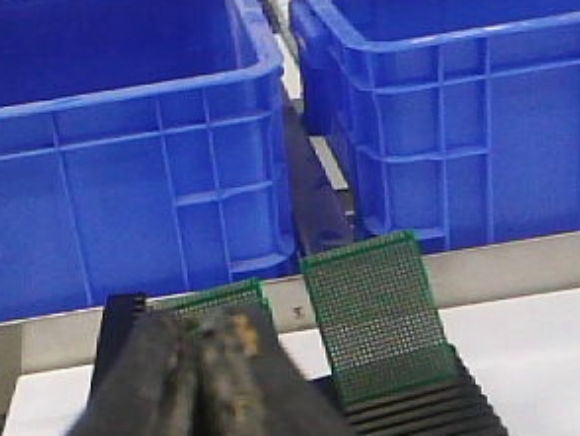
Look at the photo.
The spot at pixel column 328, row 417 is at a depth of 9.4 cm.
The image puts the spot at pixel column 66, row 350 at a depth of 63.2 cm.
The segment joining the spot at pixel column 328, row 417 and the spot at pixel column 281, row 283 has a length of 54.4 cm.
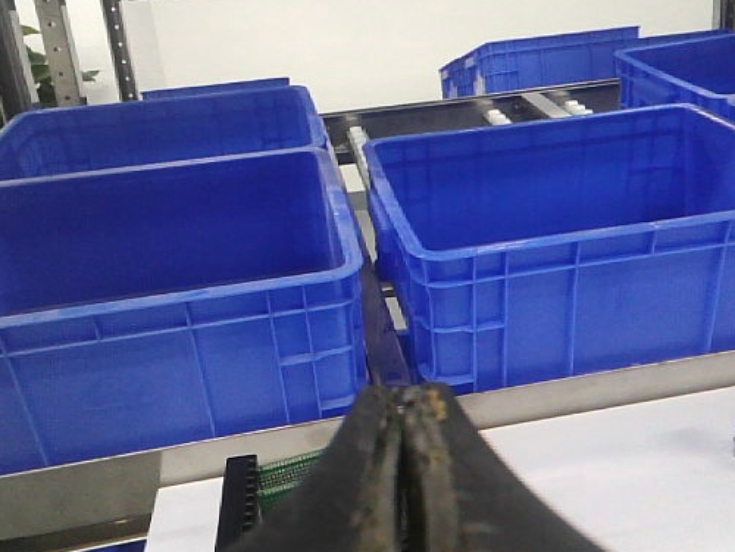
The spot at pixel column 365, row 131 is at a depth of 148.8 cm.
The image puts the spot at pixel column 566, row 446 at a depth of 62.6 cm.
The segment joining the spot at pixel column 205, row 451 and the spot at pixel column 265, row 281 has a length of 16.9 cm.
